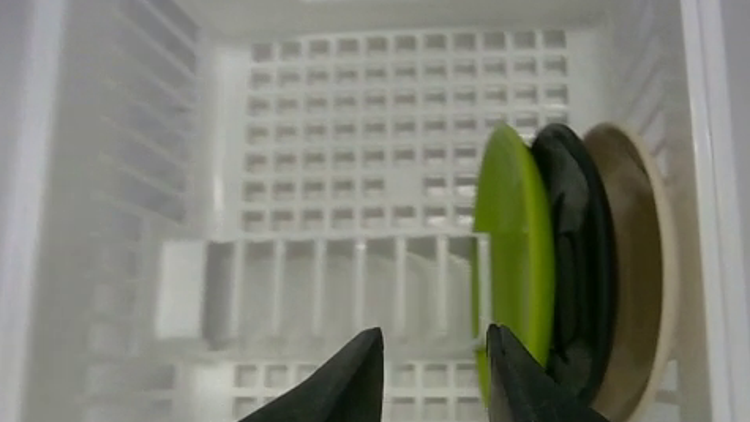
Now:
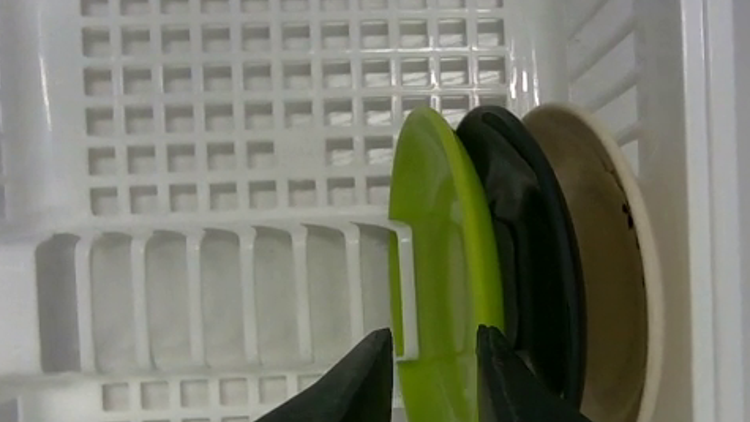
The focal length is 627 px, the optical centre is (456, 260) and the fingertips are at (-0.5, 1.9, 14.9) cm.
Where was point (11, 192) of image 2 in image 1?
[191, 208]
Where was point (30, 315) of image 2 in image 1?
[197, 294]
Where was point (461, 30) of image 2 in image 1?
[533, 95]
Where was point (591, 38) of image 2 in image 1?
[630, 91]
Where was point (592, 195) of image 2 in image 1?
[632, 196]
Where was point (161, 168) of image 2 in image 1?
[298, 197]
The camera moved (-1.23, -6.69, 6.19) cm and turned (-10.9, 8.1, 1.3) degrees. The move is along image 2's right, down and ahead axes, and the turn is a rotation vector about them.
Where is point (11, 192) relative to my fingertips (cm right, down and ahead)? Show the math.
Match in image 1: (191, 208)
Lens distortion: small
With the camera's turn undone = (191, 208) rotated by (10.9, -8.1, -1.3) degrees = (64, 83)
Disparity in y = 83 - 192 = -109 px
Pixels from centre = 83 - 260 = -177 px
Depth = (focal length × move down - pixels from centre × move ahead) / disparity = (627 × (-6.69) - (-177) × 6.19) / (-109) = (-4194.63 - (-1095.63)) / (-109) = -3099 / (-109) = 28.4 cm
Right of the camera ≈ -20.5 cm
Down from the camera ≈ -3.2 cm
Offset = (right, down, depth) - fingertips = (-20.5, -3.2, 28.4) - (-0.5, 1.9, 14.9) = (-20.0, -5.1, 13.5) cm
Between the fingers? no
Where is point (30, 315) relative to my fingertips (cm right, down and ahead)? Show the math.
Match in image 1: (197, 294)
Lens distortion: small
With the camera's turn undone = (197, 294) rotated by (10.9, -8.1, -1.3) degrees = (83, 180)
Disparity in y = 180 - 315 = -135 px
Pixels from centre = 180 - 260 = -80 px
Depth = (focal length × move down - pixels from centre × move ahead) / disparity = (627 × (-6.69) - (-80) × 6.19) / (-135) = (-4194.63 - (-495.2)) / (-135) = -3699.43 / (-135) = 27.4 cm
Right of the camera ≈ -18.9 cm
Down from the camera ≈ 2.4 cm
Offset = (right, down, depth) - fingertips = (-18.9, 2.4, 27.4) - (-0.5, 1.9, 14.9) = (-18.4, 0.5, 12.5) cm
Between the fingers? no
